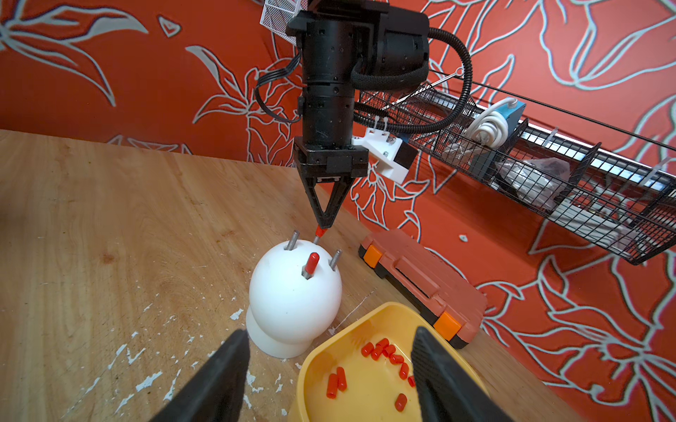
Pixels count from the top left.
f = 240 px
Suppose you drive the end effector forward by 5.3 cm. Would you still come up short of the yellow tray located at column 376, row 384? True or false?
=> true
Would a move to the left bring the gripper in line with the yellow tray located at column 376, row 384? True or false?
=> false
